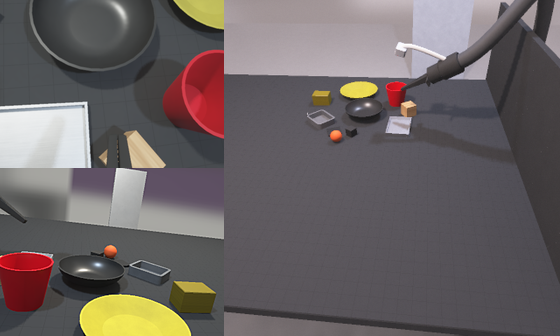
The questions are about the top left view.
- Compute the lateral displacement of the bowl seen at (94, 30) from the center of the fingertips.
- Close to 2.1 centimetres to the left.
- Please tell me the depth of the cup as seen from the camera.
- About 25.9 centimetres from the camera.
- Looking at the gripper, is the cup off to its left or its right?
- That's right.
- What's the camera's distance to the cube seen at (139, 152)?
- It's about 20.5 centimetres away.
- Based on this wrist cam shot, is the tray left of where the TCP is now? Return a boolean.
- True
